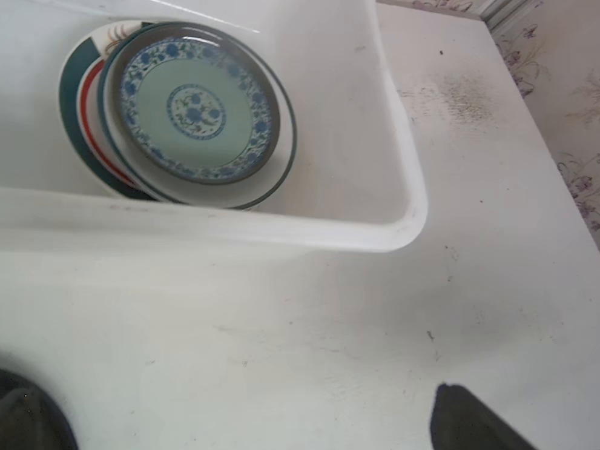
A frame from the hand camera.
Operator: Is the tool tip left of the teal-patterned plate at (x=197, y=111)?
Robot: no
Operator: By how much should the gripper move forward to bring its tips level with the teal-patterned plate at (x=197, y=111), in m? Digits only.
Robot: 0.300
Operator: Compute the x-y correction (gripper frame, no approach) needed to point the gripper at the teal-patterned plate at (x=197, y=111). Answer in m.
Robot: left: 0.040, down: 0.029
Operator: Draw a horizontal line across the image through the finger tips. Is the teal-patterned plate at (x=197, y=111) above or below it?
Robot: above
